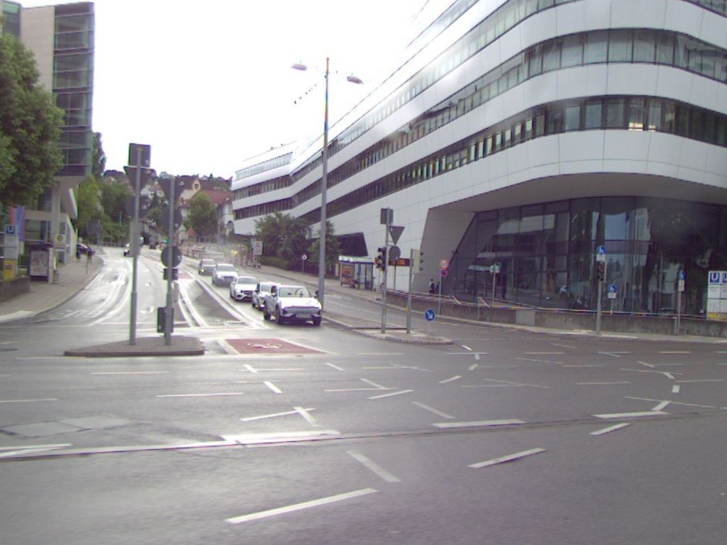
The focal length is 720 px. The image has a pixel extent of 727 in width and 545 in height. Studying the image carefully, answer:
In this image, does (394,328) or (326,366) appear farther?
(394,328)

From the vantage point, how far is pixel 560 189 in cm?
5344

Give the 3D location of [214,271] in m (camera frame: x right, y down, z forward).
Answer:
(-12.04, -0.09, 57.61)

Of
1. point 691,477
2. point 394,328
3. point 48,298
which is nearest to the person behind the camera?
point 691,477

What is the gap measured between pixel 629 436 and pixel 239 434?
500 centimetres

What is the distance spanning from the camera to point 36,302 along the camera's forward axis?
35622 mm

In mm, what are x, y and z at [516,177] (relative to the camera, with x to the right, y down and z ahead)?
(10068, -6018, 48665)

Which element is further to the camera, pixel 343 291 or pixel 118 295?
pixel 343 291

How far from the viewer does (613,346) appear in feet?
81.3

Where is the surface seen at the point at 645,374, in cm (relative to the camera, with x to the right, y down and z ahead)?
(653, 229, 1700)

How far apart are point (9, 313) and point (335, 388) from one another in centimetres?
2339

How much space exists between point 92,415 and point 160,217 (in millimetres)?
10639

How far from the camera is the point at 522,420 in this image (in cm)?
1031

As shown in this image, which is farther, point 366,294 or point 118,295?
point 366,294

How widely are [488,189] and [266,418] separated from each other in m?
46.9

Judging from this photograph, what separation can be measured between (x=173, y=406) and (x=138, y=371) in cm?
415

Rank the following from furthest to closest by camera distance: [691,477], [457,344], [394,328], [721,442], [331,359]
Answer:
[394,328], [457,344], [331,359], [721,442], [691,477]

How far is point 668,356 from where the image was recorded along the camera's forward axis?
22092 mm

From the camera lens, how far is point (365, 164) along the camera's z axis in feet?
253

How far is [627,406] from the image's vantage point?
1209cm

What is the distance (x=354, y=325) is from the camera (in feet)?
96.9

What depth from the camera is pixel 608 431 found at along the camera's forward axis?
968cm

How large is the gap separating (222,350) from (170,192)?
4.38 m
